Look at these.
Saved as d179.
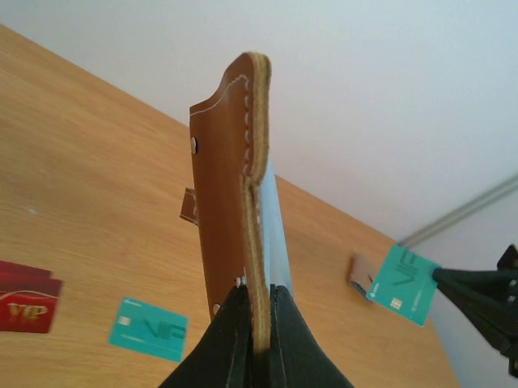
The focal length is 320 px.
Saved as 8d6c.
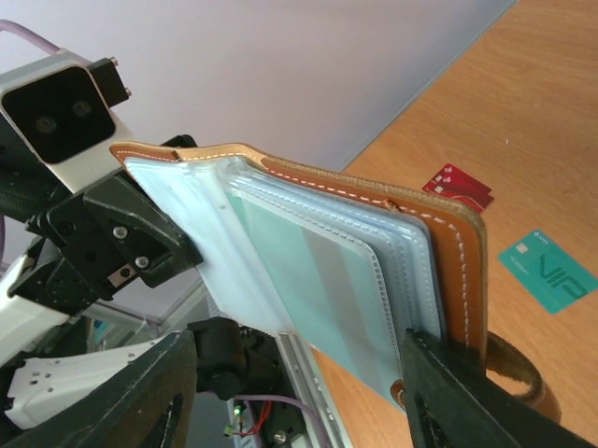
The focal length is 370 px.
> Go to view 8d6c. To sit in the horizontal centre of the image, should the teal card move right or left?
left
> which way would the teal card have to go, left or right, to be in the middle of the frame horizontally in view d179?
right
